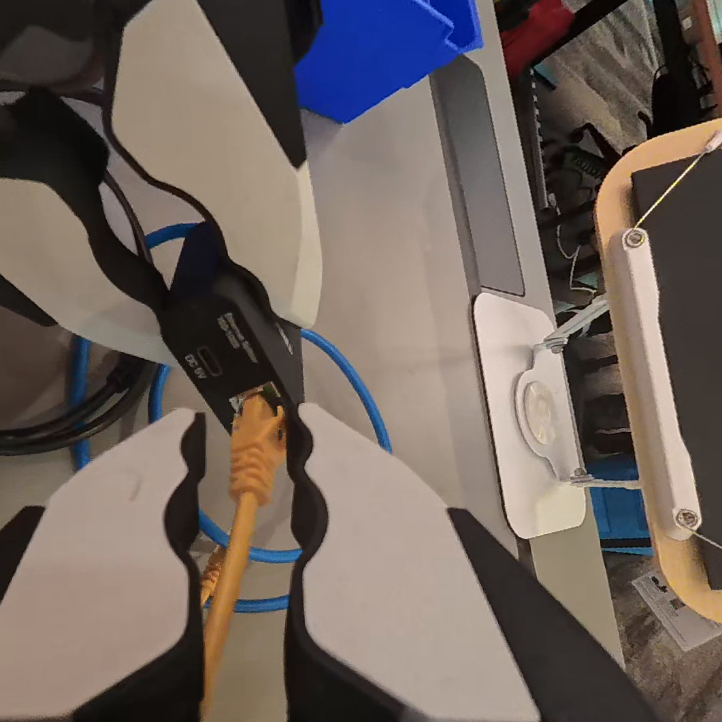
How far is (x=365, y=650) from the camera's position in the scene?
0.217ft

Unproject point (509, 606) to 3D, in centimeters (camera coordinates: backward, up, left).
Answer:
(-7.7, -3.5, -2.0)

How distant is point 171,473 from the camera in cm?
9.4

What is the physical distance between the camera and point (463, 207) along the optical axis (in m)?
0.577

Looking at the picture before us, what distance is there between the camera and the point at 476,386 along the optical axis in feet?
1.672

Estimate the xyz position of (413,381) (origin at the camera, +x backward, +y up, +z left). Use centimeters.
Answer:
(-43.9, -2.0, -3.6)

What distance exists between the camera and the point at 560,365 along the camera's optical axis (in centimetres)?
64.1

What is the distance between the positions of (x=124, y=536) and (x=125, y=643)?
0.021 metres

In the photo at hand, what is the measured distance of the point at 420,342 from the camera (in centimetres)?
46.3

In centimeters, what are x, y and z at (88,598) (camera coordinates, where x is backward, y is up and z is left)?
(-6.6, -3.3, 3.7)

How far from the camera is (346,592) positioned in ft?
0.246

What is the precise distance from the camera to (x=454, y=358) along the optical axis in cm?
49.5

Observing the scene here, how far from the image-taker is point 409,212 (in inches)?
19.67
